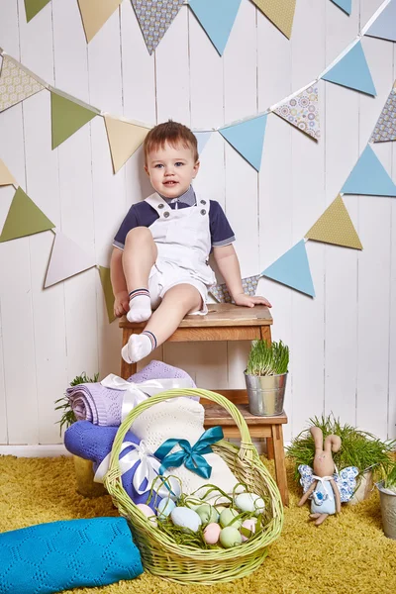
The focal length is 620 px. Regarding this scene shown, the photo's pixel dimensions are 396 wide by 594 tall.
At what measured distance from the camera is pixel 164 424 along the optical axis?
1.53 meters

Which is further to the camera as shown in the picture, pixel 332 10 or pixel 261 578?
pixel 332 10

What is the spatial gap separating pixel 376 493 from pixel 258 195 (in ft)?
3.33

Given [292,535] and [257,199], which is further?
[257,199]

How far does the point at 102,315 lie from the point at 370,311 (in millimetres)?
934

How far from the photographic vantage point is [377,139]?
6.79 feet

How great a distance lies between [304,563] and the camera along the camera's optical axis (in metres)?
1.42

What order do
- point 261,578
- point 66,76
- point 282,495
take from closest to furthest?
point 261,578 < point 282,495 < point 66,76

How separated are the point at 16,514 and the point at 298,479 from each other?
31.4 inches

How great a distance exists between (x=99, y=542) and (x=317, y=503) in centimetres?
63

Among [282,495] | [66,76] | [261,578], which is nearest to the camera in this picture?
[261,578]

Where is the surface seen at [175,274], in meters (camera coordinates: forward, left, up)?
(1.96, 0.07, 0.07)

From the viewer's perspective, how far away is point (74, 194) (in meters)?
2.13

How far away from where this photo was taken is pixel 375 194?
2090 millimetres

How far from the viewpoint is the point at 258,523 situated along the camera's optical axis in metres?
1.38

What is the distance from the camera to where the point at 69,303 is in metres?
2.18

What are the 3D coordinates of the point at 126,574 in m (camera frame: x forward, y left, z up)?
(1.32, 0.15, -0.59)

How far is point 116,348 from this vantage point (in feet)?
7.16

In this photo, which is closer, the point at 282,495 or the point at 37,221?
the point at 282,495

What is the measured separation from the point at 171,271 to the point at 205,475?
72 cm

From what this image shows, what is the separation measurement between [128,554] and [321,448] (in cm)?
65

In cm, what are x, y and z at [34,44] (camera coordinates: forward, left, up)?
(209, 55, 85)

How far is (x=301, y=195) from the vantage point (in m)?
2.10
